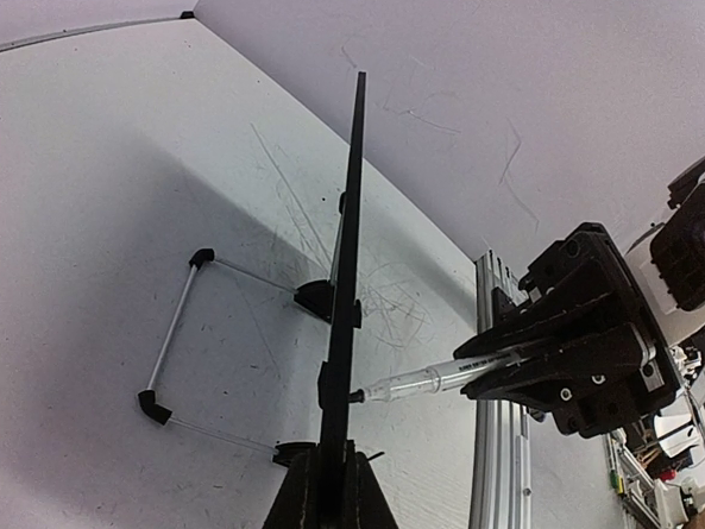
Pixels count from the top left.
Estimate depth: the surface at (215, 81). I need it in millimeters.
530
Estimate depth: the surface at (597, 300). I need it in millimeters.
158
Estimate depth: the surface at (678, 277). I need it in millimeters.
128
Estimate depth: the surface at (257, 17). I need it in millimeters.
621
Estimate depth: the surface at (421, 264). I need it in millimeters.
604
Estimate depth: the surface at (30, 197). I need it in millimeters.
245
